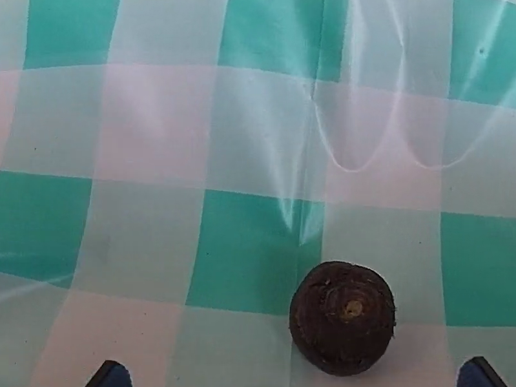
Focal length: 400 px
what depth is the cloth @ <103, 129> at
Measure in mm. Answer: about 170 mm
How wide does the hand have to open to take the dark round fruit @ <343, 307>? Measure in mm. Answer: about 39 mm
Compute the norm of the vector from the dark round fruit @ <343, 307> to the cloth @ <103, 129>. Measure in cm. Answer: about 13.8 cm
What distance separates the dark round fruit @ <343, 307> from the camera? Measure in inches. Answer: about 5.5 in
